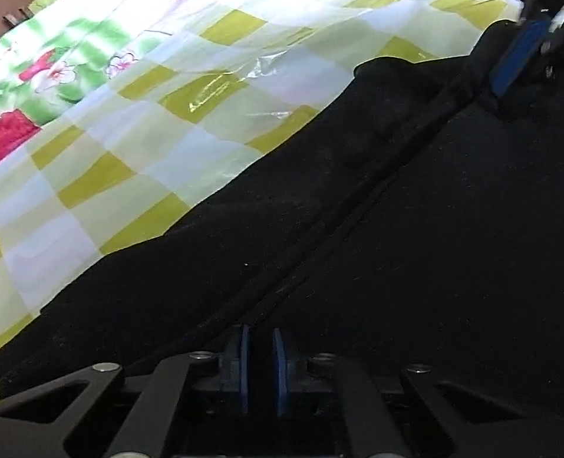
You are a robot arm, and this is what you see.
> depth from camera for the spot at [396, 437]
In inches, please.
2.6 inches
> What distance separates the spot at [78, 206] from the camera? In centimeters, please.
28.7 centimeters
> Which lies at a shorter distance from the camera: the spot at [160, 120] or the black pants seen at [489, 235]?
the black pants seen at [489, 235]
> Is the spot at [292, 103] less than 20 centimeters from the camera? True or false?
false
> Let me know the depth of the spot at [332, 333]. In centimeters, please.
15.7 centimeters
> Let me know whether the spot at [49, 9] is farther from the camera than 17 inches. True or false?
true
